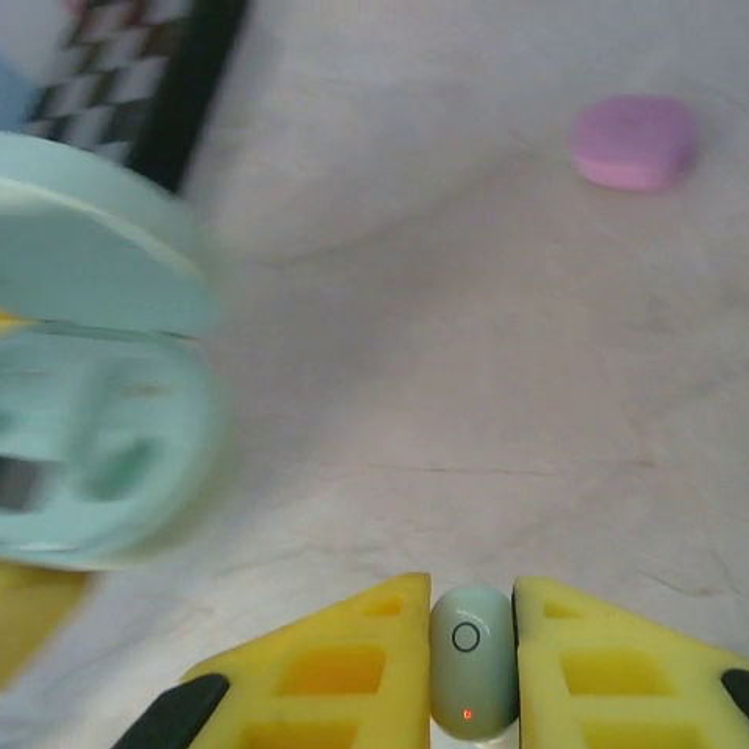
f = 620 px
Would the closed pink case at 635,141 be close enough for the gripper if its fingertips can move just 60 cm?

Yep.

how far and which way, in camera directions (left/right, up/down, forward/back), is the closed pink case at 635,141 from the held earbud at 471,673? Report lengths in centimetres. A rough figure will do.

8 cm to the right, 15 cm up, 21 cm forward.

